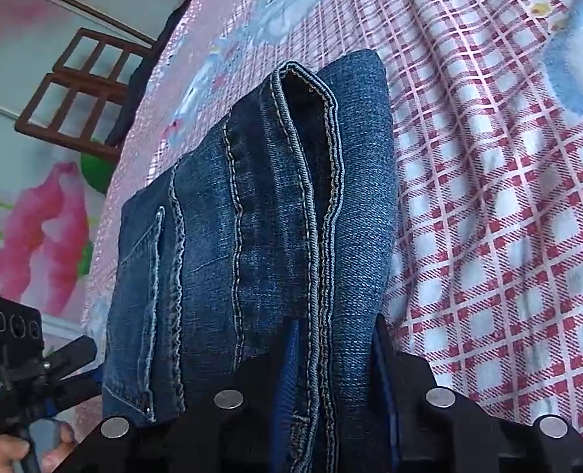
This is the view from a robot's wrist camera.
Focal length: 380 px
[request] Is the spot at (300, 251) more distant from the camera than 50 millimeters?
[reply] Yes
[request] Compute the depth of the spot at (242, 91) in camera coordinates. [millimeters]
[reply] 279 millimeters
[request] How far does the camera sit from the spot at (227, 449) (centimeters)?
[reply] 6.6 centimeters
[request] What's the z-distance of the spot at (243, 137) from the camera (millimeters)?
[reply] 143 millimeters
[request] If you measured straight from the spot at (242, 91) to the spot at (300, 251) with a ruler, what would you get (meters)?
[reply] 0.204 meters
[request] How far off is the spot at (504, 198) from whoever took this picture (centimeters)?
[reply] 9.4 centimeters
